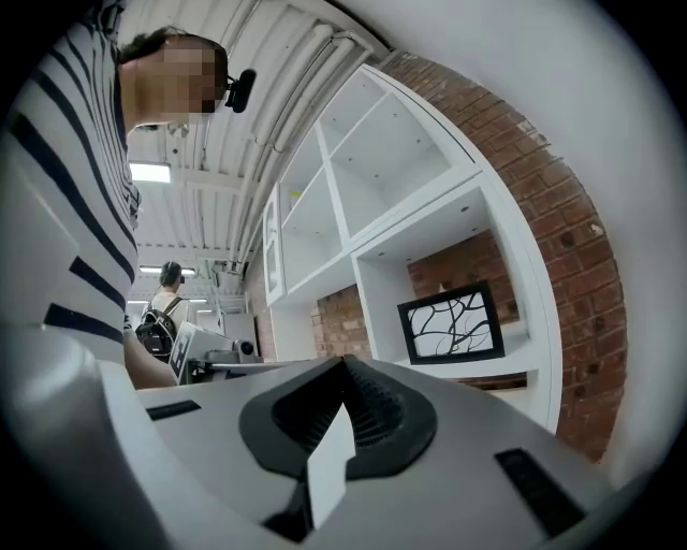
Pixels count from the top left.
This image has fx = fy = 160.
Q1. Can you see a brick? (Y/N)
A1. Y

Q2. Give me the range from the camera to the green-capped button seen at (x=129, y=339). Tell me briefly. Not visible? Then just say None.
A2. None

